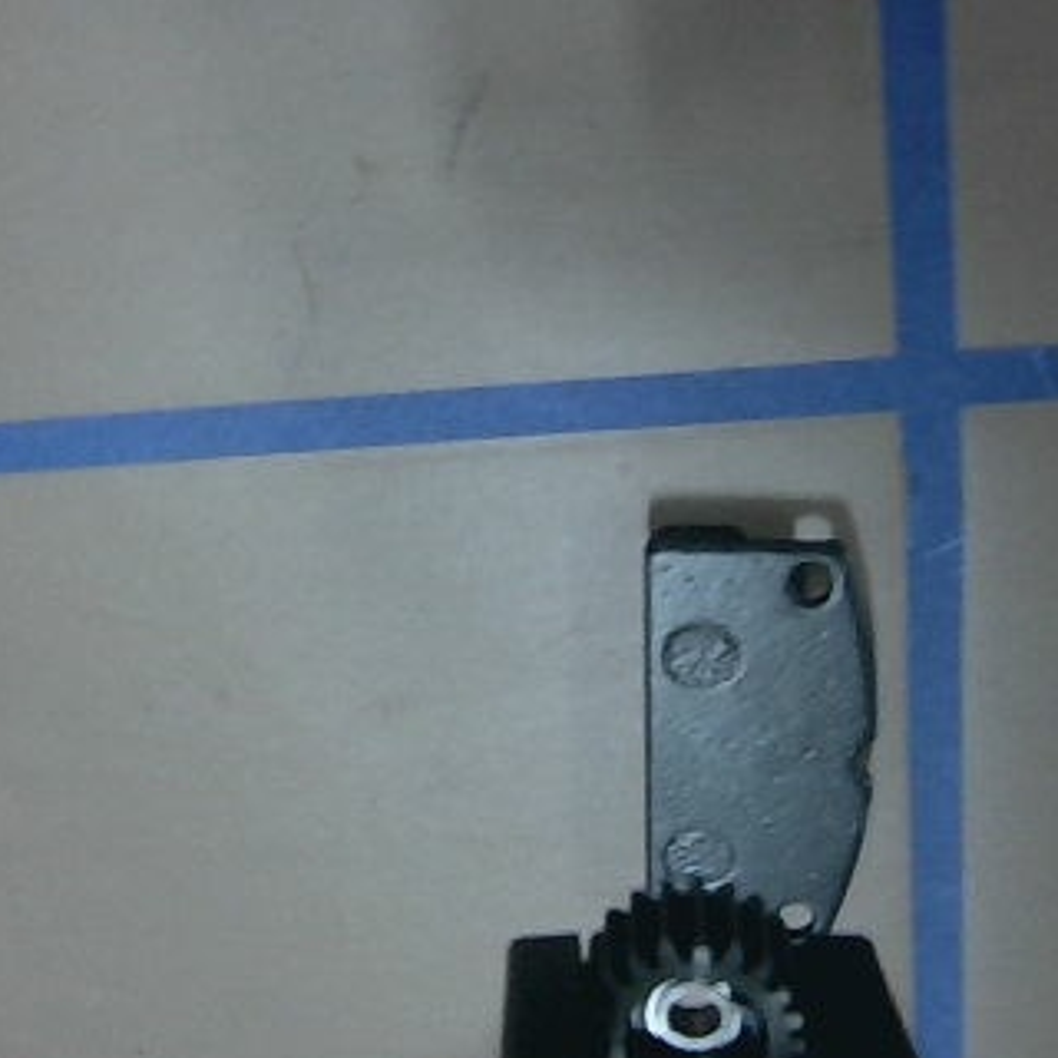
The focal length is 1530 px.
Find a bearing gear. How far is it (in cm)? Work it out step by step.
Pixel: (705, 1033)
Endpoints: (613, 1018), (787, 997)
Apparent span = √((787 - 613)² + (1018 - 997)²) = 175 px
Physical span ≈ 1.6 cm
Depth = focal length × physical span / apparent span = 1530 × 1.6 / 175 = 14.0 cm
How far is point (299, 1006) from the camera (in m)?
0.324
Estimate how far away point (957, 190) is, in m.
0.243
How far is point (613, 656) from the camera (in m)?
0.283
